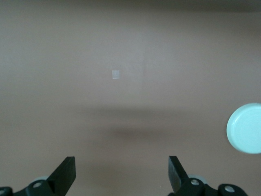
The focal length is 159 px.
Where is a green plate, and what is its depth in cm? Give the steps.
Position in the image: (245, 128)
Endpoints: (243, 105), (243, 152)
Size in pixels = 152 - 105 = 47 px
Physical size ~ 16.2 cm
Distance from the camera = focal length * physical size / size in pixels = 159 * 16.2 / 47 = 54.8 cm
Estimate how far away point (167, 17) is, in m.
0.513
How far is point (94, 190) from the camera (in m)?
0.588
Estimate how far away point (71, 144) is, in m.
0.569
